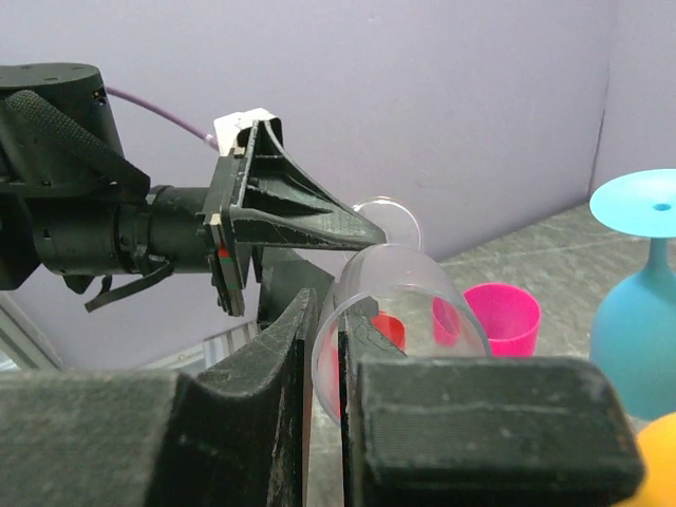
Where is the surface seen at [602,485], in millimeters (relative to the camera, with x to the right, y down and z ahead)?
(18, 16, 28)

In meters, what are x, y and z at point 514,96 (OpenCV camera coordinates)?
(0.279, -0.254, 0.682)

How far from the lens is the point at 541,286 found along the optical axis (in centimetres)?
66.3

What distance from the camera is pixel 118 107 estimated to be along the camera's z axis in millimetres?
504

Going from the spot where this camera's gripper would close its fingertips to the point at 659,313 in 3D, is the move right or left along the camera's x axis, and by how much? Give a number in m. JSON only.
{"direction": "right", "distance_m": 0.210}

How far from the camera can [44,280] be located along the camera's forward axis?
1.866ft

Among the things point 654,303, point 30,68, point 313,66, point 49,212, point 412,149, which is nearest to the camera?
point 30,68

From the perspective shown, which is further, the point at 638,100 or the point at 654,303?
the point at 638,100

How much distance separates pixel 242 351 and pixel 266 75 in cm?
52.0

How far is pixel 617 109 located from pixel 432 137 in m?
0.36

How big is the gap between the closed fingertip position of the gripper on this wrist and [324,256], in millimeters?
552

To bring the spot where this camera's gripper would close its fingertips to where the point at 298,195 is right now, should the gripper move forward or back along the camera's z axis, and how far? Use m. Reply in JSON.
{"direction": "forward", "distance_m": 0.092}

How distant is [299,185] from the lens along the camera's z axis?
250 mm

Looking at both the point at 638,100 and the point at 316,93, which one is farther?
the point at 638,100

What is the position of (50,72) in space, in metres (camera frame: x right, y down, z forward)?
(-0.157, -0.094, 0.217)

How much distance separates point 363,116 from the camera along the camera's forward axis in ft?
2.00

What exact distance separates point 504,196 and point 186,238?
67.0cm

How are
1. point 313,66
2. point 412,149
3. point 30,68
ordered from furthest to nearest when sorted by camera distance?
1. point 412,149
2. point 313,66
3. point 30,68

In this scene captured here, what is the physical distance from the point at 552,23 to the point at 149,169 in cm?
64.2

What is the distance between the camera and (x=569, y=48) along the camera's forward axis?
67.5 centimetres

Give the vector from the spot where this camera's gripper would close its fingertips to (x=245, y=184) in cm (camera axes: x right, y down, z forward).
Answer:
(-5.4, -5.4, 8.5)

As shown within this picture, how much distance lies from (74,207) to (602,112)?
33.72 inches

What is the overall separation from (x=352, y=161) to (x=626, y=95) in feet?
1.64

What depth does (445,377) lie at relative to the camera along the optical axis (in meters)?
0.03

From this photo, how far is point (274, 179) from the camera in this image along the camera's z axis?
0.25 m

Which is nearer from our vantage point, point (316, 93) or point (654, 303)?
point (654, 303)

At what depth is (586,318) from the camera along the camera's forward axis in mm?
596
